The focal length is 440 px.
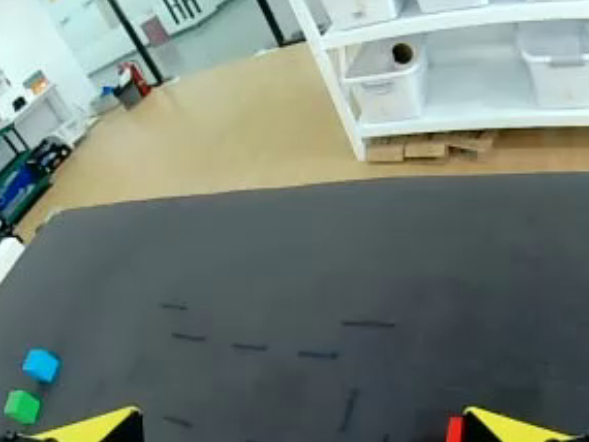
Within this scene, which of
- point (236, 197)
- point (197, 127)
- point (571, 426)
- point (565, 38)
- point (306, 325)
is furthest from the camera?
point (197, 127)

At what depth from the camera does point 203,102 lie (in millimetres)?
3122

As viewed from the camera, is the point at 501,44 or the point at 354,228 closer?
the point at 354,228

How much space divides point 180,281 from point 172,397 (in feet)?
0.491

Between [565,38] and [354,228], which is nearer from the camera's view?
[354,228]

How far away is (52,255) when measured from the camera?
699 millimetres

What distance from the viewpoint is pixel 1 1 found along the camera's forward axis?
3.338m

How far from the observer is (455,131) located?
1622 millimetres

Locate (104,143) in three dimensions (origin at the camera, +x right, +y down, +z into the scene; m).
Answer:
(-1.662, -0.704, 3.546)

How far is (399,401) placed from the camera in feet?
0.907

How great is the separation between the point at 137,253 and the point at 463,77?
1590 millimetres

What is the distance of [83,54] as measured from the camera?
4007mm

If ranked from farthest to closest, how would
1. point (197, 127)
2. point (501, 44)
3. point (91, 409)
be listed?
point (197, 127) > point (501, 44) > point (91, 409)

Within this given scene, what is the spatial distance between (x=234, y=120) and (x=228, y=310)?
2.358 m

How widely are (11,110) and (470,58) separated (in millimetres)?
4136

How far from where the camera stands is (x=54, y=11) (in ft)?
12.117

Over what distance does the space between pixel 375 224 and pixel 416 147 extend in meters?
1.339

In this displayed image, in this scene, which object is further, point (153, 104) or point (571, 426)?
point (153, 104)

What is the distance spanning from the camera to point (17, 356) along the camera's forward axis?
0.520m

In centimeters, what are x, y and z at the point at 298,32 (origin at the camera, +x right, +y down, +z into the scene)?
(1.9, -153.0, 329.8)

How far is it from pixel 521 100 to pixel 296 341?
4.864ft

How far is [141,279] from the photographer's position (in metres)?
0.517

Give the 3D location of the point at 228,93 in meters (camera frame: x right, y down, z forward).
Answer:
(-0.479, -0.921, 3.044)
